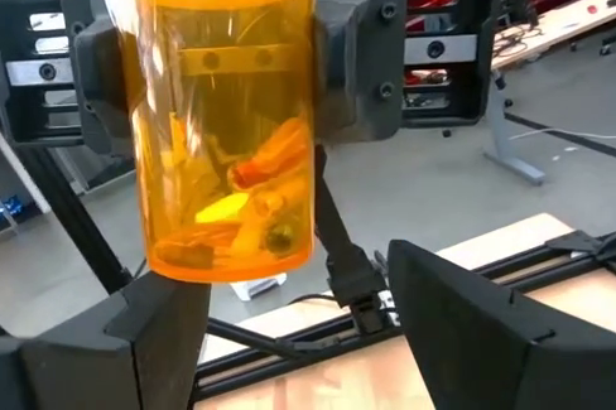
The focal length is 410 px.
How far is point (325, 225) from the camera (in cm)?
62.5
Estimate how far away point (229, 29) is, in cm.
7.2
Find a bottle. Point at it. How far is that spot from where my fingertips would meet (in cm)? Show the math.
Where the fingertips would meet: at (298, 254), depth ≈ 10.9 cm
Bottle: at (216, 10), depth ≈ 7.1 cm
Ahead = object depth - fingertip depth = 7.1 - 10.9 = -3.8 cm
Right of the fingertips ≈ -1.8 cm
Down from the fingertips ≈ -4.9 cm
Straight-line distance = √(ahead² + right² + down²) = √((-3.8)² + (-1.8)² + (-4.9)²) = 6.5 cm
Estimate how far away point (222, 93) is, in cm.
7.4
